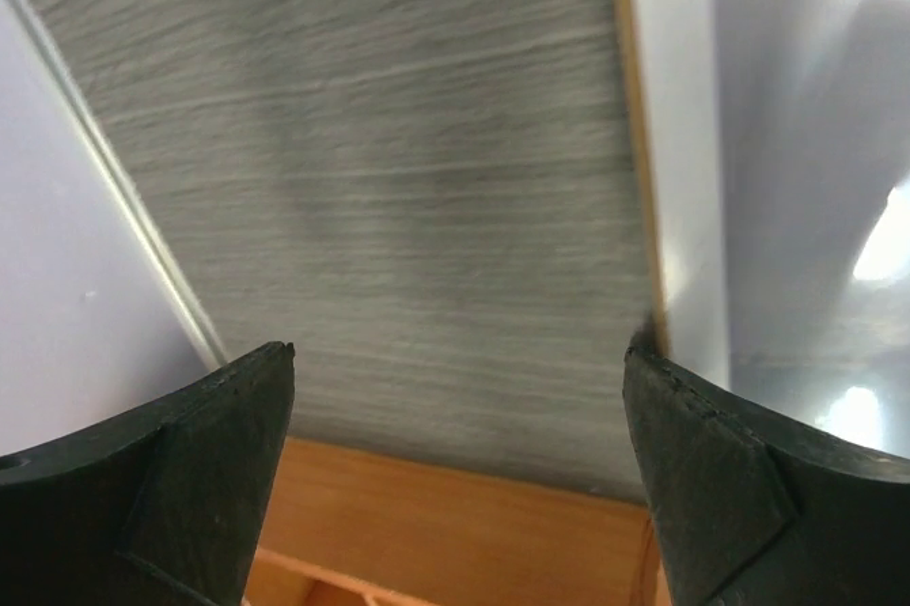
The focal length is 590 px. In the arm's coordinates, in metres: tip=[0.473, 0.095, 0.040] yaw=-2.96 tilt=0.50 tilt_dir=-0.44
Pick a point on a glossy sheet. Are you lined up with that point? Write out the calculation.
Glossy sheet: pixel (880, 48)
Going straight down, the gripper lands at: (485, 313)
Offset right in the image ≈ 0.070 m
Offset up in the image ≈ 0.078 m
Image right, in the arm's axes = (cos(yaw), sin(yaw)) = (cos(-2.96), sin(-2.96)) = (-0.984, -0.181)
Image up, in the arm's axes = (-sin(yaw), cos(yaw)) = (0.181, -0.984)
Move = offset right × image right + offset up × image up = 0.070 × (-0.984, -0.181) + 0.078 × (0.181, -0.984) = (-0.055, -0.089) m
New position = tip + move = (0.473, 0.095) + (-0.055, -0.089) = (0.418, 0.006) m
Length of the move = √((-0.055)² + (-0.089)²) = 0.105 m
Lined up (within 0.02 m)? 0.105 ≥ 0.02, so no
